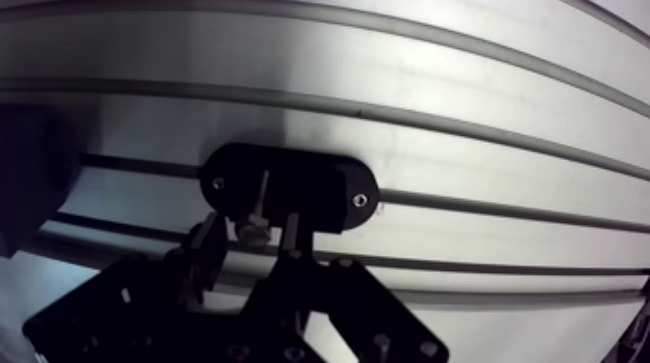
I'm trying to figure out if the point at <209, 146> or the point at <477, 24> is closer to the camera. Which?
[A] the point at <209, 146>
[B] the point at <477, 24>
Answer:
B
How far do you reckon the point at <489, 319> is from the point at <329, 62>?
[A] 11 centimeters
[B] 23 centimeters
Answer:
B
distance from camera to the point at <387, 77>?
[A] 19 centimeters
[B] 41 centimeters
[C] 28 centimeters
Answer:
A
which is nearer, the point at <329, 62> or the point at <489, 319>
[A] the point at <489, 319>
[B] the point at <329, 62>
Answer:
B
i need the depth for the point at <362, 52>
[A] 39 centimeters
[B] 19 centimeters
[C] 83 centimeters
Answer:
B
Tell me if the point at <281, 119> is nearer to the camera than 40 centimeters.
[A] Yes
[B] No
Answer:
A
